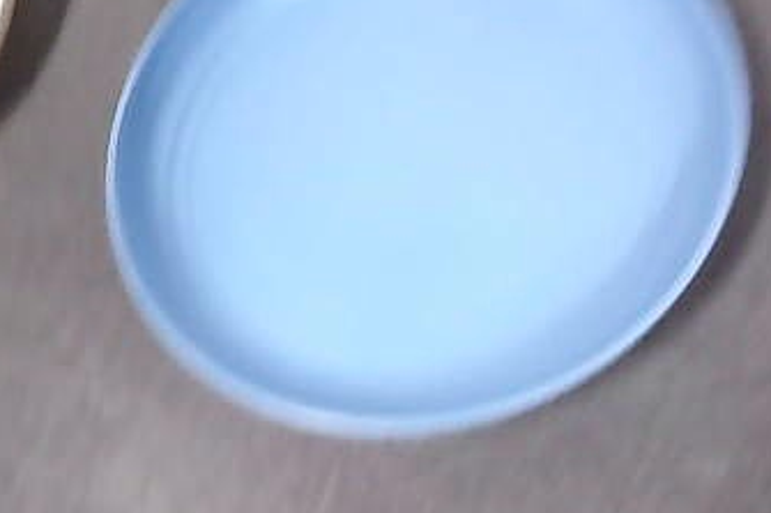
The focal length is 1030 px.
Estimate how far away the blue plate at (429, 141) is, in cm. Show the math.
Real size ≈ 20.1 cm
Edges: (116, 251), (739, 43)
Size in pixels = √((739 − 116)² + (251 − 43)²) = 657 px
Depth = focal length × real size / size in pixels = 1030 × 20.1 / 657 = 31.5 cm
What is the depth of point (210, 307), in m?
0.35
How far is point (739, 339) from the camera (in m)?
0.30
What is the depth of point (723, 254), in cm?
31.1
